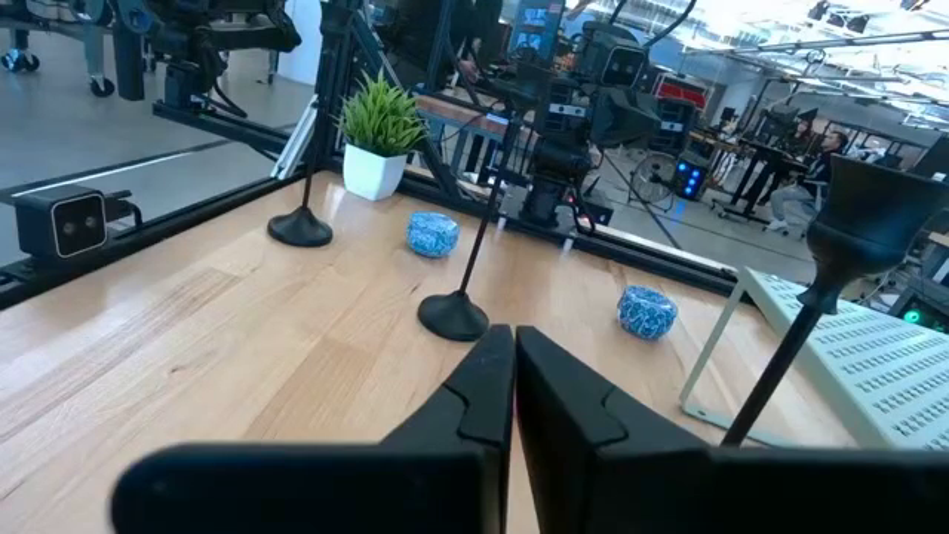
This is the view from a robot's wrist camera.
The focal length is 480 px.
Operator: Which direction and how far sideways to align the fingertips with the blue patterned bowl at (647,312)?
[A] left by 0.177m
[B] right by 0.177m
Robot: B
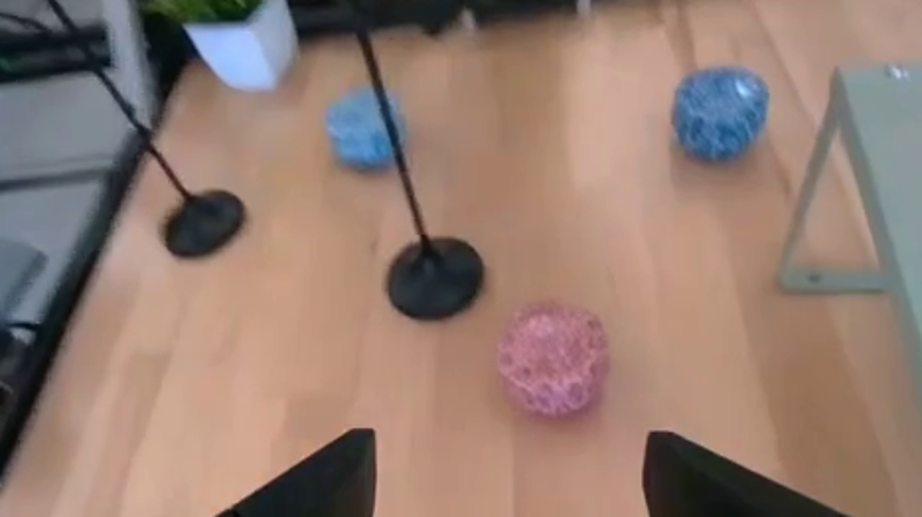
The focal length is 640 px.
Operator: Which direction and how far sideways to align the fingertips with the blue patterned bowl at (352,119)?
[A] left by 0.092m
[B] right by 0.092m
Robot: A
